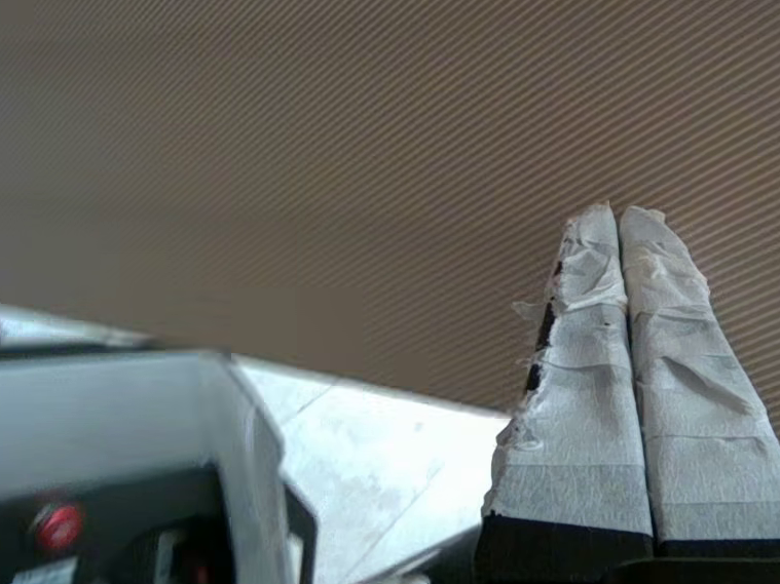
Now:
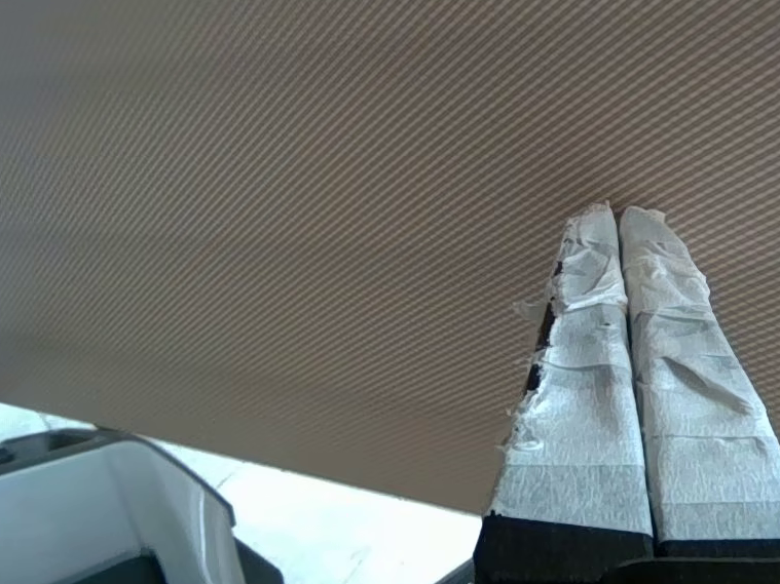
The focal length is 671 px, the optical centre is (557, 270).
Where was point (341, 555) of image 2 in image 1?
[358, 535]
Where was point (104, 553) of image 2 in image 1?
[176, 455]
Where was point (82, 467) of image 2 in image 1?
[167, 371]
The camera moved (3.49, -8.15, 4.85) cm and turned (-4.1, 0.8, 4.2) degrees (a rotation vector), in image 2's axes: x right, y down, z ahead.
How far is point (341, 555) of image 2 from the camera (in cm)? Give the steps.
In image 1: (358, 535)
Lens distortion: small
Corrected for the turn = (358, 535) rotated by (4.1, -0.8, -4.2) degrees = (371, 496)
Shift in y = 496 - 555 = -59 px
Pixels from centre = 496 - 270 = 226 px
Depth = (focal length * move down - pixels from centre * move ahead) / shift = (671 * (-8.15) - 226 * 4.85) / (-59) = (-5468.65 - 1096.1) / (-59) = -6564.75 / (-59) = 111.3 cm
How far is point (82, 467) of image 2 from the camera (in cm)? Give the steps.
In image 1: (167, 371)
Lens distortion: small
Corrected for the turn = (167, 371) rotated by (4.1, -0.8, -4.2) degrees = (165, 351)
Shift in y = 351 - 467 = -116 px
Pixels from centre = 351 - 270 = 81 px
Depth = (focal length * move down - pixels from centre * move ahead) / shift = (671 * (-8.15) - 81 * 4.85) / (-116) = (-5468.65 - 392.85) / (-116) = -5861.5 / (-116) = 50.5 cm
